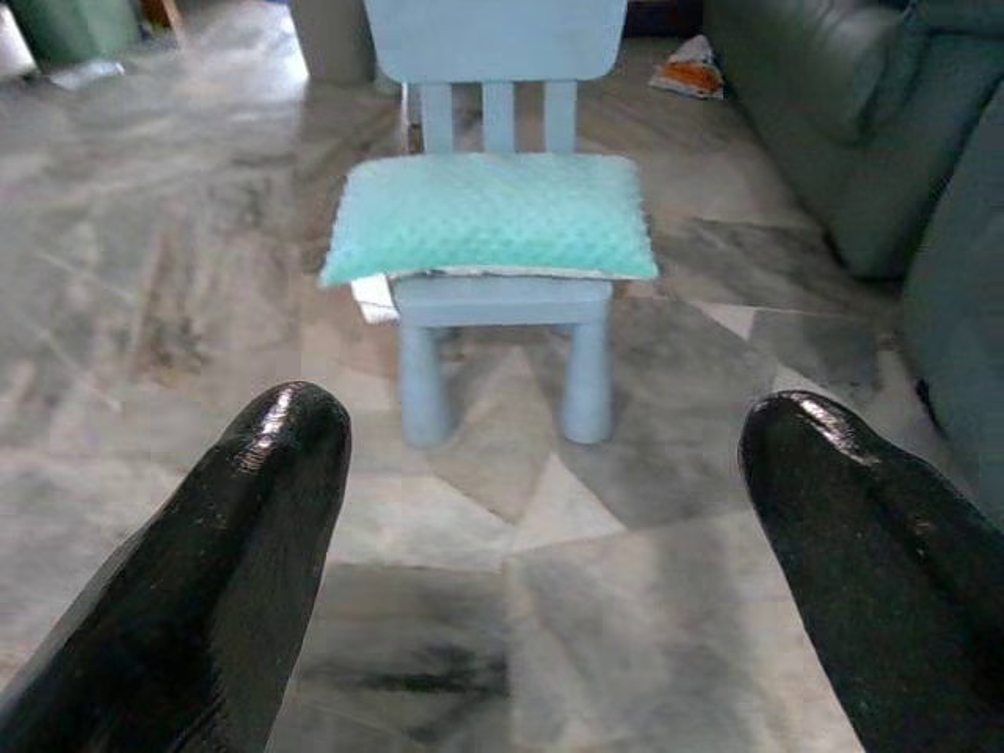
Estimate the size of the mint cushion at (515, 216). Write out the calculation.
Physical size ~ 38.6 cm
Edges: (336, 220), (642, 214)
Size in the image = sqrt((642 - 336)**2 + (220 - 214)**2) = 306 px
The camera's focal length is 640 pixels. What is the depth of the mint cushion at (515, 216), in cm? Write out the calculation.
Distance from the camera = focal length * physical size / size in the image = 640 * 38.6 / 306 = 80.7 cm
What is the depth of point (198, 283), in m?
1.248
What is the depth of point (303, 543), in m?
0.084
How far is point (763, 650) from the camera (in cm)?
77.1
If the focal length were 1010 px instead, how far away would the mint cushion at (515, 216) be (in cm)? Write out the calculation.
Distance from the camera = focal length * physical size / size in the image = 1010 * 38.6 / 306 = 127.4 cm
